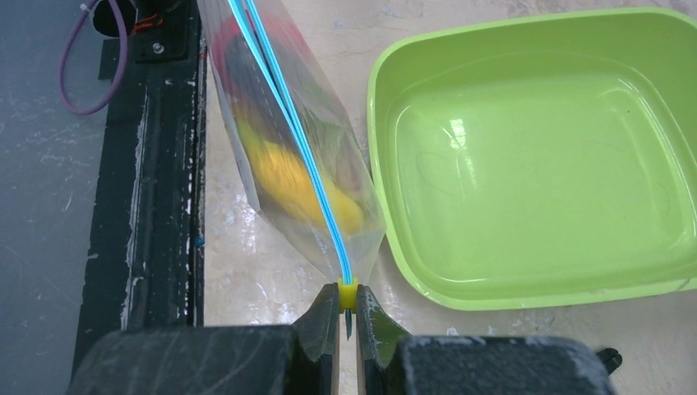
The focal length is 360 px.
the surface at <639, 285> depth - 0.280 meters
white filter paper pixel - Not visible
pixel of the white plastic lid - White plastic lid not found
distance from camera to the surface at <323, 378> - 0.065 meters
